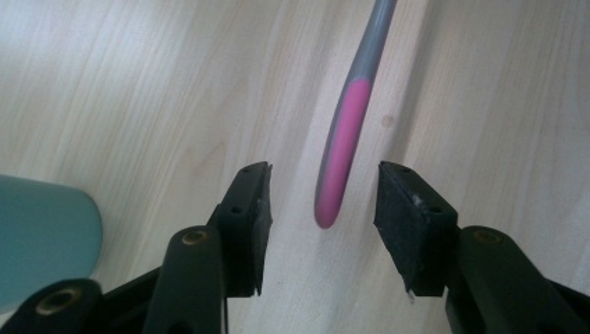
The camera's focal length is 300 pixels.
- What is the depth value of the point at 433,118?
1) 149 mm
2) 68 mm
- 1
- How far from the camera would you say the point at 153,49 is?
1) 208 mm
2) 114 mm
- 1
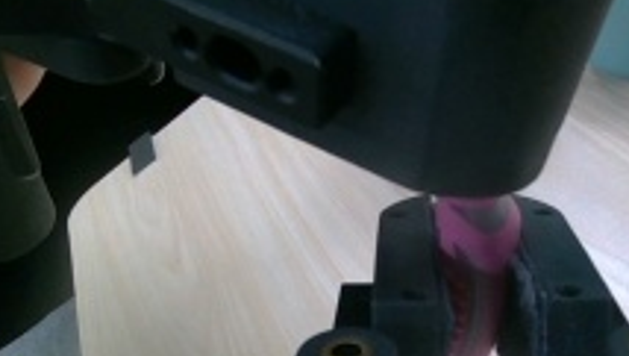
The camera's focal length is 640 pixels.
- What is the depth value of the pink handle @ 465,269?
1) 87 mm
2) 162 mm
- 1
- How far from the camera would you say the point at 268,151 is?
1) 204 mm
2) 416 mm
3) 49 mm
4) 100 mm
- 2
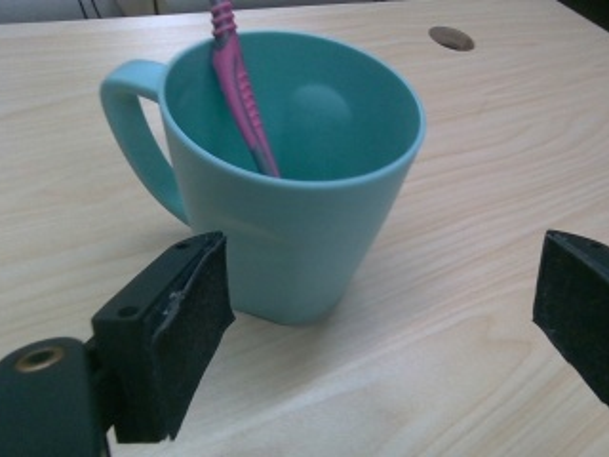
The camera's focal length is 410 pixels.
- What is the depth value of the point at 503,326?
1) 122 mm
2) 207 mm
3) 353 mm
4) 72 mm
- 2
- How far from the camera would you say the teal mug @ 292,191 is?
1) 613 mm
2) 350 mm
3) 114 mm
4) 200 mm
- 3
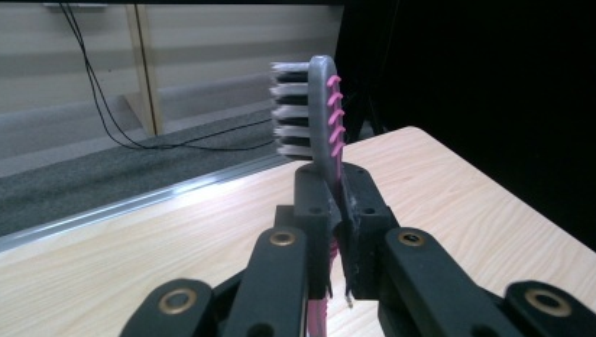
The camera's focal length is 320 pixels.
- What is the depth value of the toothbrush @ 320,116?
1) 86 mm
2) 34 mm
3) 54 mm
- 1
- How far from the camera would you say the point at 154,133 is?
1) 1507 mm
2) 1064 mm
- 1
